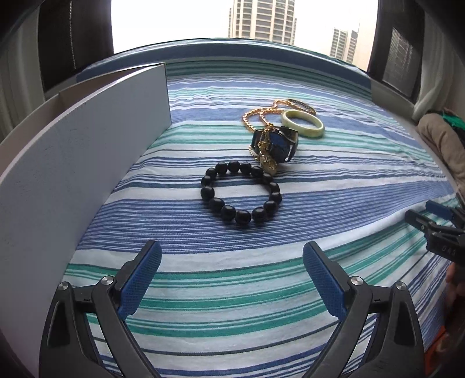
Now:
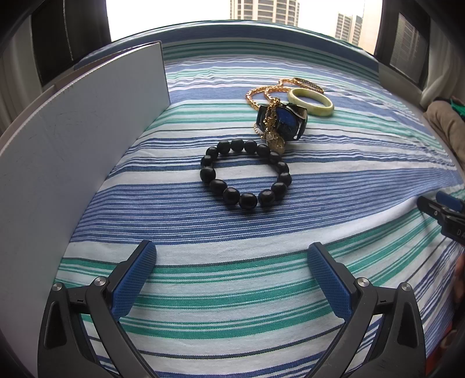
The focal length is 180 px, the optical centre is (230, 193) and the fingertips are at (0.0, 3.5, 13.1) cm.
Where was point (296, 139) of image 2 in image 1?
[287, 160]
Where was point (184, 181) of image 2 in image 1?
[185, 198]
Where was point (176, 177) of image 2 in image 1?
[178, 194]
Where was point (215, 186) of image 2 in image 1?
[214, 203]
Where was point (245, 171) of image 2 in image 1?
[241, 190]
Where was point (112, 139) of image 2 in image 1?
[119, 155]
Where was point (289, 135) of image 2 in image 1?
[281, 156]
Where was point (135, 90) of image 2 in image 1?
[140, 110]
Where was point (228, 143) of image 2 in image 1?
[225, 164]
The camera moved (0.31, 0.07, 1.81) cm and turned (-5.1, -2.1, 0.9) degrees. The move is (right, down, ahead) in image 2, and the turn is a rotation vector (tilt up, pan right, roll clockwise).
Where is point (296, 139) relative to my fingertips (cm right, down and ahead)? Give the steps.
Same point in image 1: (287, 160)
Lens distortion: small
Corrected for the turn = (287, 160) rotated by (5.1, 2.1, -0.9) degrees = (295, 142)
Parallax in y = 142 - 139 = 3 px, too small to triangulate
Estimated depth ≈ 16.7 cm
Right of the camera ≈ 6.6 cm
Down from the camera ≈ -5.5 cm
From the fingertips = (right, down, depth) - fingertips = (6.6, -5.5, 16.7) - (0.0, 3.5, 13.1) = (6.6, -9.0, 3.6) cm
Between the fingers? no
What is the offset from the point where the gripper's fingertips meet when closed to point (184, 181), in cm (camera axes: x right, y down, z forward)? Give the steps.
Same point in image 1: (185, 198)
Lens distortion: small
Corrected for the turn = (185, 198) rotated by (5.1, 2.1, -0.9) degrees = (192, 183)
Parallax in x = 192 - 184 = 8 px, too small to triangulate
Estimated depth ≈ 14.3 cm
Right of the camera ≈ -3.8 cm
Down from the camera ≈ -1.0 cm
From the fingertips = (right, down, depth) - fingertips = (-3.8, -1.0, 14.3) - (0.0, 3.5, 13.1) = (-3.8, -4.5, 1.2) cm
Between the fingers? no
